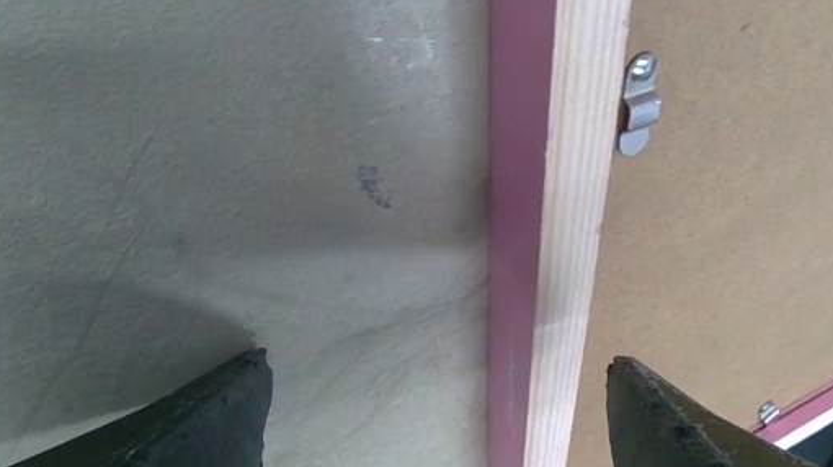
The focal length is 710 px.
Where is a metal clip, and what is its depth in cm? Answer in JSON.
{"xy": [641, 77], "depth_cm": 14.5}
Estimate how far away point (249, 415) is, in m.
0.130
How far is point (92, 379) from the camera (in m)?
0.133
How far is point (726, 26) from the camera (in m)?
0.150
